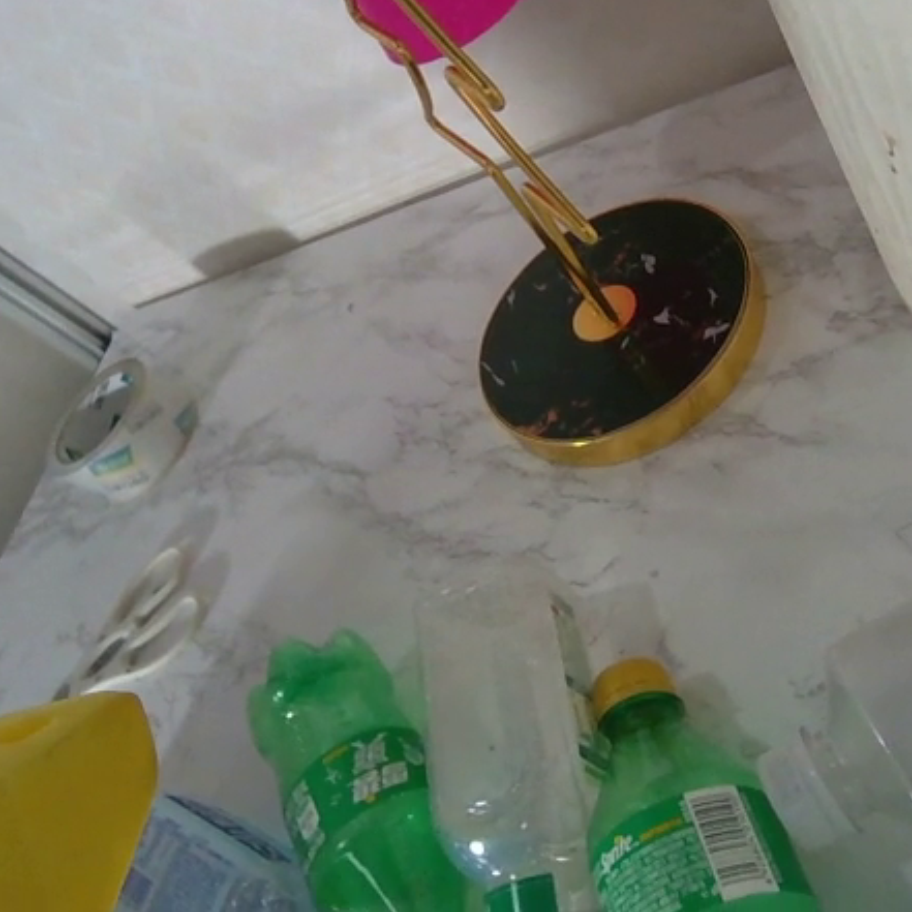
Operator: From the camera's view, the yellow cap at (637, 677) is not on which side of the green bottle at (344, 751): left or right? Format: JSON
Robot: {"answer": "left"}
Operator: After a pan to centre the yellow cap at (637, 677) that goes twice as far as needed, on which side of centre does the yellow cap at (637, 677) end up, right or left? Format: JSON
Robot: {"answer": "left"}
